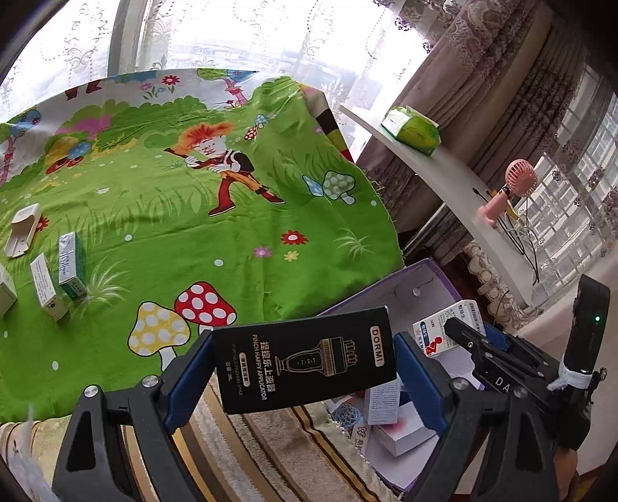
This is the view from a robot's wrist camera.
which is deeper the black DORMI box at (x=304, y=359) or the green cartoon cloth at (x=185, y=216)
(A) the black DORMI box
(B) the green cartoon cloth
-> (B)
How far is the spot at (x=217, y=311) from where the picture was taken?
(A) 5in
(B) 9in
(C) 17in
-> (B)
Which is nearer to the camera, would you say: the spot at (x=374, y=364) or the spot at (x=453, y=218)?
(A) the spot at (x=453, y=218)
(B) the spot at (x=374, y=364)
-> (B)
From the spot at (x=217, y=311), how far is the green cartoon cloth at (x=185, y=216)?
(A) 21in
(B) 9in
(C) 5in
(D) 14in
-> (C)
distance from camera to the spot at (x=321, y=356)?
(A) 7in
(B) 14in
(C) 4in
(D) 26in
-> (C)
What's the z-distance of the spot at (x=477, y=136) from the camera?
(A) 8in
(B) 32in
(C) 16in
(D) 64in
-> (B)
